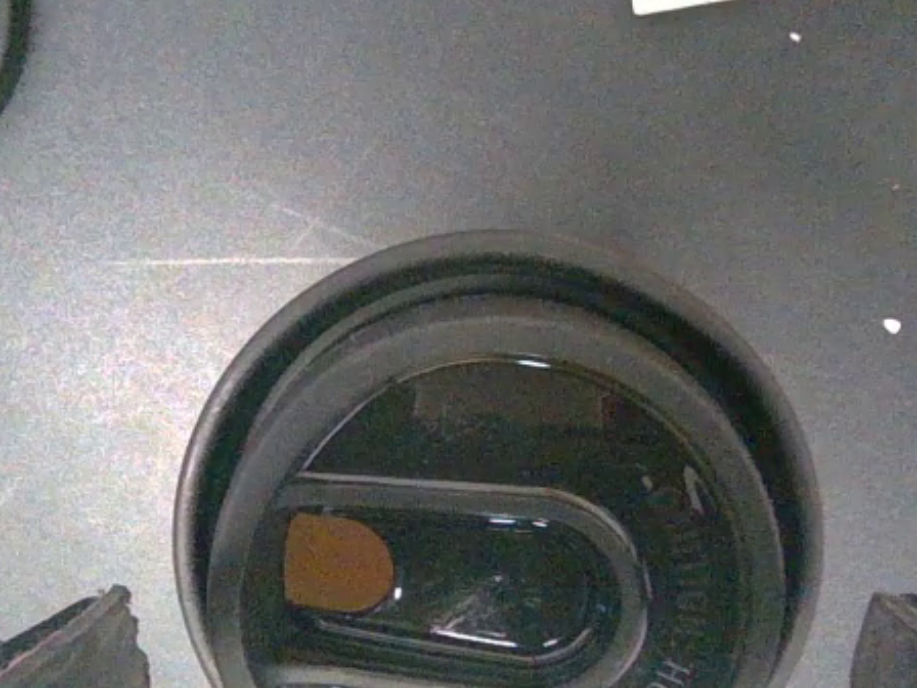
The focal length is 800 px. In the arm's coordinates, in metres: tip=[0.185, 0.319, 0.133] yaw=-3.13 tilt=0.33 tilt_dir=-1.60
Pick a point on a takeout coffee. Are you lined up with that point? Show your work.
Takeout coffee: pixel (496, 541)
Going straight down, the gripper lands at: (499, 616)
Error right in the picture ≈ 0.000 m
Error up in the picture ≈ 0.010 m
Picture right, in the arm's axes = (cos(yaw), sin(yaw)) = (cos(-3.13), sin(-3.13)) = (-1.000, -0.012)
Picture up, in the arm's axes = (-sin(yaw), cos(yaw)) = (0.012, -1.000)
Move = error right × picture right + error up × picture up = 0.000 × (-1.000, -0.012) + 0.010 × (0.012, -1.000) = (0.000, -0.010) m
Goal = tip + move = (0.185, 0.319) + (0.000, -0.010) = (0.185, 0.309) m
Distance to move = √(0.000² + (-0.010)²) = 0.010 m
Lined up (within 0.02 m)? 0.010 < 0.02, so yes
